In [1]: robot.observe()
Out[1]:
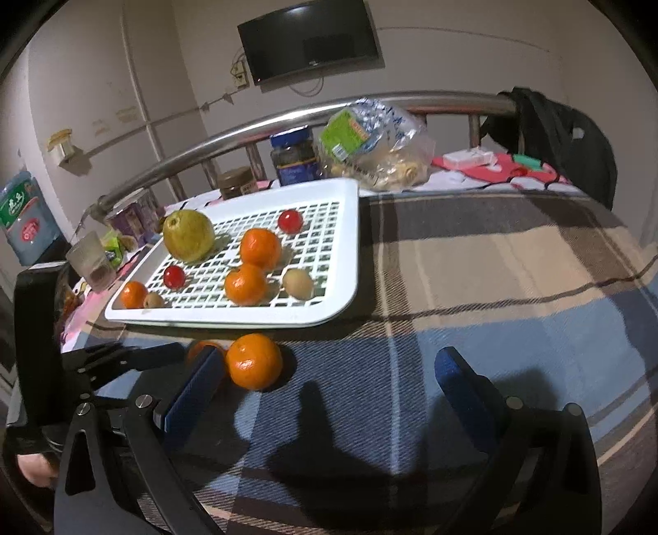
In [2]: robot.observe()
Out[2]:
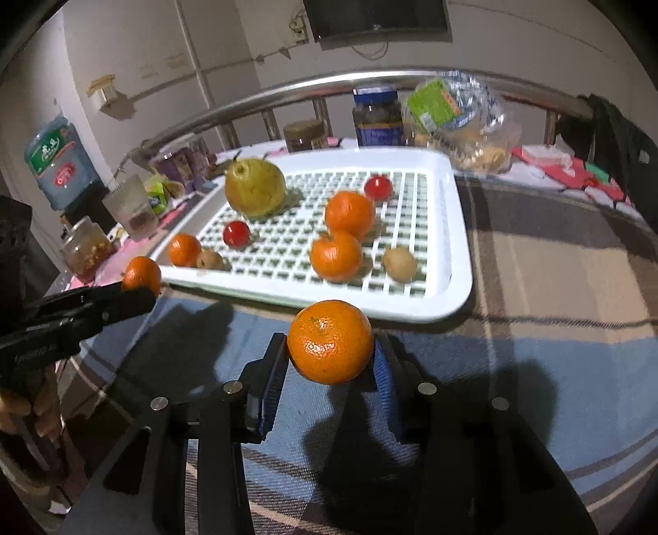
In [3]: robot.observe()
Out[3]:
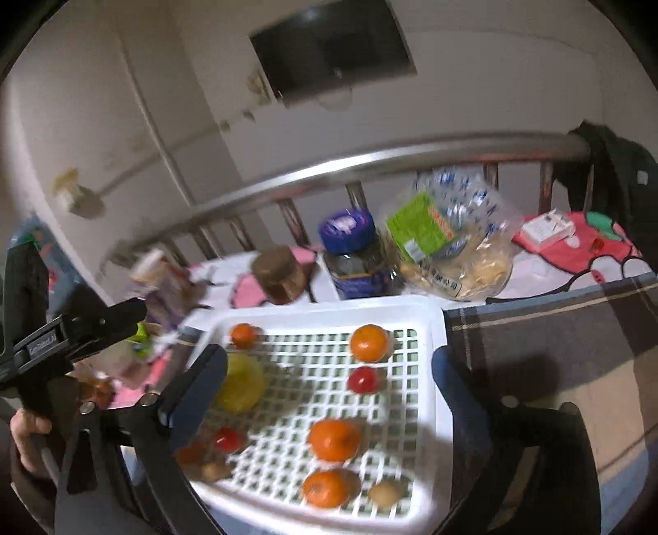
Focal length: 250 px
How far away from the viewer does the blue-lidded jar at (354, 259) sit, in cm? 27.1 centimeters
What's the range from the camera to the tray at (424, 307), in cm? 25.7 centimeters
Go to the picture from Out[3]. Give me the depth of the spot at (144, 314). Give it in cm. 15.1 centimeters
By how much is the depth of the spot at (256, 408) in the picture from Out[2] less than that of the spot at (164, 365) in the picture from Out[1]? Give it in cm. 11.0 centimeters
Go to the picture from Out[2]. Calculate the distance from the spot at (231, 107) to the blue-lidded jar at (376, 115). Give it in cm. 46.1 centimeters
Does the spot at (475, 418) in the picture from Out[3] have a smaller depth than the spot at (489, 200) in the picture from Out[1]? Yes
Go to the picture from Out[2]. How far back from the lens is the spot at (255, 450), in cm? 12.7 centimeters
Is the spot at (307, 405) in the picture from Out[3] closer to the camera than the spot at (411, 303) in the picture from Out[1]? No
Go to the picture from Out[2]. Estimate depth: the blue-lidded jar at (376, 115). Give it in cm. 28.3 centimeters
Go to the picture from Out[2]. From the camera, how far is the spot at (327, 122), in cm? 51.7 centimeters
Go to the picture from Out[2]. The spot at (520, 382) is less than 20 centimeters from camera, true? Yes
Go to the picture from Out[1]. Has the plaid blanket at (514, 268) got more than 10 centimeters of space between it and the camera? Yes
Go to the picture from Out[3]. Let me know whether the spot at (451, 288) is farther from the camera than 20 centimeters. Yes
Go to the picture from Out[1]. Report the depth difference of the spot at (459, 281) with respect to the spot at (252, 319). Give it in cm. 2.9 centimeters
